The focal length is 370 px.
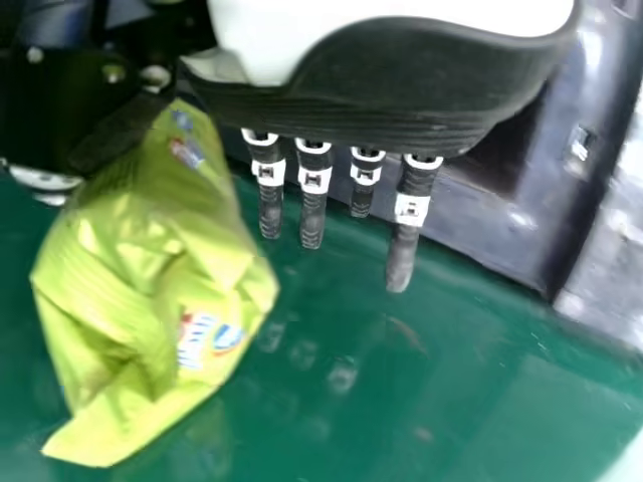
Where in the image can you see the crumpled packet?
[152, 282]

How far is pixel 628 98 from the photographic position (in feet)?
0.478

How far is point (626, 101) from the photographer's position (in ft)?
0.480
